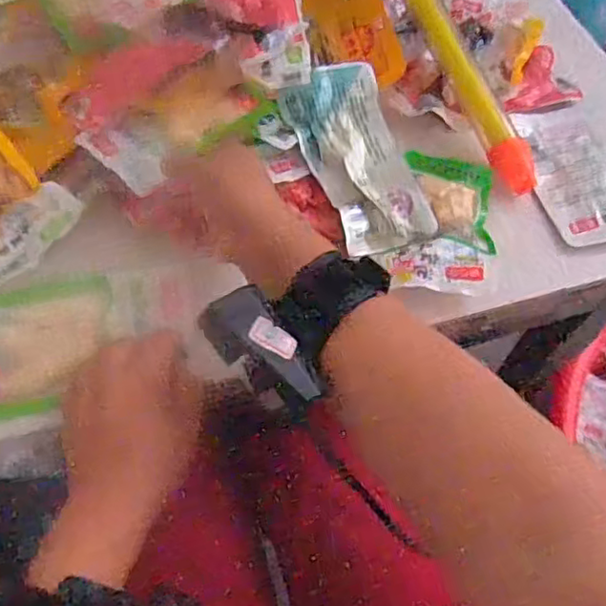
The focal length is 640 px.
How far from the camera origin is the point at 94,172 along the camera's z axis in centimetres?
44.9

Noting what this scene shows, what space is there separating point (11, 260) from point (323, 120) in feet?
0.799

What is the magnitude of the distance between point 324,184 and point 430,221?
0.084 meters

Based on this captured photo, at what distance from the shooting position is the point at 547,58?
22.38 inches

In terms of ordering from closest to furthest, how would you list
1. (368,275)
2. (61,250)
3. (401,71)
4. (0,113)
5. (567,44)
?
(368,275)
(61,250)
(0,113)
(401,71)
(567,44)

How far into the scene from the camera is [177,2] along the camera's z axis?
0.507m

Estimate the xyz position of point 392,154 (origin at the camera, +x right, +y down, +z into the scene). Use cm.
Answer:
(6.9, -11.5, 48.6)

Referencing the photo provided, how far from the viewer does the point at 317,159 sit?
1.591 feet

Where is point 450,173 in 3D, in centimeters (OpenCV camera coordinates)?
(11.3, -9.9, 48.1)

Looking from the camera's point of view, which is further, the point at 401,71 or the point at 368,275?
the point at 401,71

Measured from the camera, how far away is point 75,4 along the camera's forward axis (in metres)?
0.519

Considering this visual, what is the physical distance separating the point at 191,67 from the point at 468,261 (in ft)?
0.836

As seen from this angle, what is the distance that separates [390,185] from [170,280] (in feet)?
0.580

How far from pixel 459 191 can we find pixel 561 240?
8.8 centimetres

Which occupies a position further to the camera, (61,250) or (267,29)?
(267,29)

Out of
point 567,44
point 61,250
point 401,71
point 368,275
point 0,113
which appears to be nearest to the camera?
point 368,275

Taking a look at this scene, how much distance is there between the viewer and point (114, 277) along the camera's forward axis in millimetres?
427

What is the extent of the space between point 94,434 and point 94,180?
0.184 metres

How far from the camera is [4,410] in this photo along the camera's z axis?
0.392 meters

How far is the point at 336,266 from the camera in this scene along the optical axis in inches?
14.67

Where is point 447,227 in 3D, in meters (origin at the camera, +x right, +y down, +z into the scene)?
(0.106, -0.056, 0.468)

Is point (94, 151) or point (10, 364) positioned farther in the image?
point (94, 151)

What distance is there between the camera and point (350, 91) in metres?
0.498
